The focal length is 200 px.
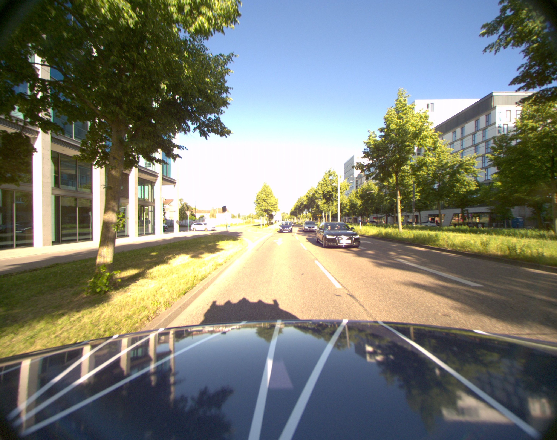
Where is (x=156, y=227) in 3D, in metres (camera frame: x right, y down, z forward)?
(-14.78, 0.64, 23.40)

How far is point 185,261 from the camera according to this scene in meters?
7.71

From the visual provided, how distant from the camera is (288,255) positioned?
30.7 feet

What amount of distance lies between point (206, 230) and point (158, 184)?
36.9 ft

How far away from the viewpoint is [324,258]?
343 inches

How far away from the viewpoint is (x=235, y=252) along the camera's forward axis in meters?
9.42

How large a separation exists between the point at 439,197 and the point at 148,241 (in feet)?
105

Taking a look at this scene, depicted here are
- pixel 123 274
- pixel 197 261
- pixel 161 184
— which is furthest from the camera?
pixel 161 184

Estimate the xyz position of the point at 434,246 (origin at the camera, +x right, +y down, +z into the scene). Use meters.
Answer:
(7.72, 1.23, 9.75)

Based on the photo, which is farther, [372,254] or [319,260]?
[372,254]

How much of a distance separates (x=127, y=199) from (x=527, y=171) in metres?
35.6

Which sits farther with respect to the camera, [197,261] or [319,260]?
[319,260]

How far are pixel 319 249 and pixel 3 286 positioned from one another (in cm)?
1144

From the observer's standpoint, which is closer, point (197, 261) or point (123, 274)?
point (123, 274)

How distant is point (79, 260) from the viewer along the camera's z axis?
8819 millimetres

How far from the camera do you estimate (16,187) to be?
438 centimetres

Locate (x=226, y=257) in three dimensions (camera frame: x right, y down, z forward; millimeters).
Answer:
(-2232, 1477, 8284)

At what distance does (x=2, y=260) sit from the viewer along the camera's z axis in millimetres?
8436

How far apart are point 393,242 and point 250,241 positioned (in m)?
10.3

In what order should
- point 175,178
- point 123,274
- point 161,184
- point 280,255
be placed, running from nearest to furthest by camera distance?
1. point 123,274
2. point 280,255
3. point 161,184
4. point 175,178

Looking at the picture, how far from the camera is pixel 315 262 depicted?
7.96 metres

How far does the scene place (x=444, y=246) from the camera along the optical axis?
954 cm

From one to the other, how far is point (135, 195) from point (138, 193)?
1.12ft
